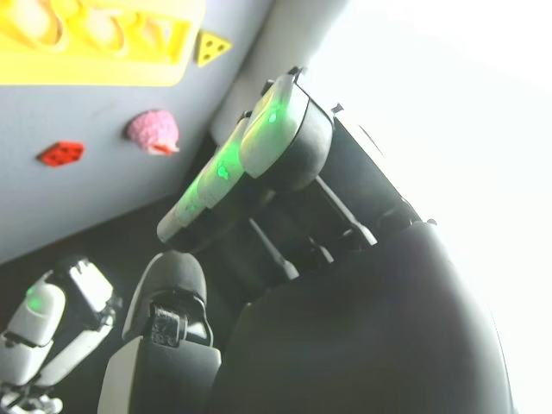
lens-to-spot at pixel (90,96) distance (millimetres): 336
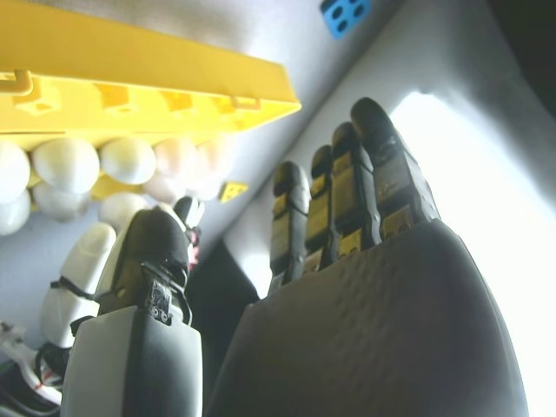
lens-to-spot at pixel (449,29) distance (millimetres): 303
